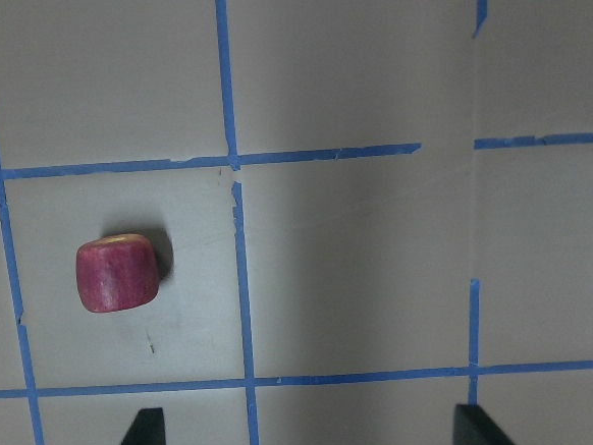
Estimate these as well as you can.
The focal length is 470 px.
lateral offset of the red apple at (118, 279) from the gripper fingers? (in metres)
left by 0.150
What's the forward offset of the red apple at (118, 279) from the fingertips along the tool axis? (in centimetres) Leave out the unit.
26.3
